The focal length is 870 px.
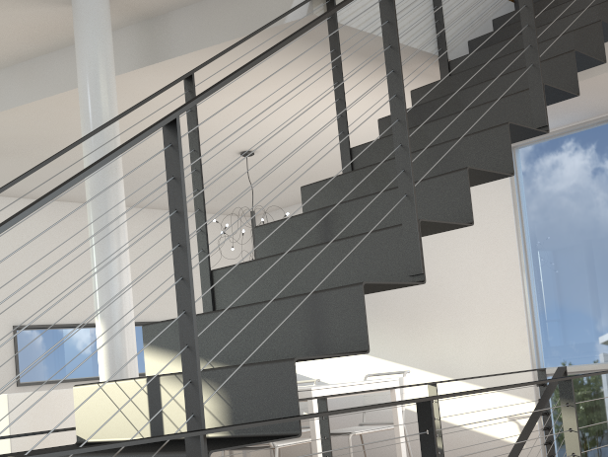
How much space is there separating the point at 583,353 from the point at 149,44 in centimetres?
324

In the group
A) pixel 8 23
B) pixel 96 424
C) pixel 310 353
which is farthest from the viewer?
pixel 8 23

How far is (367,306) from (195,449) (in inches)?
200

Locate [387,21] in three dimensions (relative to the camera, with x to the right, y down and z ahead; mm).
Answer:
(224, -548, 2361)

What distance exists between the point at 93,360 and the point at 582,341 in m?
3.46

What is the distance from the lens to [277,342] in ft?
7.43

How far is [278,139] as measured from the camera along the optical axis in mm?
5269

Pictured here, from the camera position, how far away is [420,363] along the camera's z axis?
623 centimetres

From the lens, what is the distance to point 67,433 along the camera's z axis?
403cm

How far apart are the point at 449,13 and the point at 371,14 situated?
600 millimetres

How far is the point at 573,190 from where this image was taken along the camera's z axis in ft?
18.1

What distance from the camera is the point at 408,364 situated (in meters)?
6.31

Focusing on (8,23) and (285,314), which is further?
(8,23)

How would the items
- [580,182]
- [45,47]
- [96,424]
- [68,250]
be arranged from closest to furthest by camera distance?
[96,424] → [45,47] → [580,182] → [68,250]

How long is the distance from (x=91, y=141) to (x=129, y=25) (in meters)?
0.72

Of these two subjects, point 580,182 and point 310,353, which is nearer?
point 310,353

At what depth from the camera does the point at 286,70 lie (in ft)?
13.5

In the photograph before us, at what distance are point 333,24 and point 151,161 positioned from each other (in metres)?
2.26

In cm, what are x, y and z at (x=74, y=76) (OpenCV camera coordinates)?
(-105, -69, 415)

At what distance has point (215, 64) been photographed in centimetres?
398

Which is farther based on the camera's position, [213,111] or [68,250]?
[68,250]

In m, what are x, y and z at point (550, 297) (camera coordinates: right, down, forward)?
(1.60, 0.45, 5.58)

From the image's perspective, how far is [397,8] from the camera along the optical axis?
3927mm
